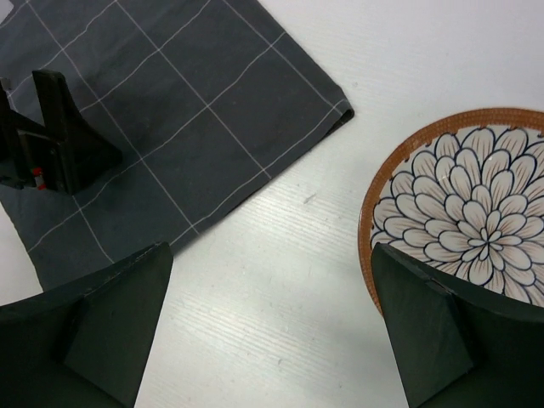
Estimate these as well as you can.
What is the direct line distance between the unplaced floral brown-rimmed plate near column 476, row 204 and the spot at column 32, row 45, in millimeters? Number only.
524
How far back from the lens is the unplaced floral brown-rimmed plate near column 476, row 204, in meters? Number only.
0.268
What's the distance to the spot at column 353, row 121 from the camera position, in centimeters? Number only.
31.1
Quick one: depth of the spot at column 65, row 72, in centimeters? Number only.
39.4
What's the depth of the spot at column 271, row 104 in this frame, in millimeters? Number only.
327
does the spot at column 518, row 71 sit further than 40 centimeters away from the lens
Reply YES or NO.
NO
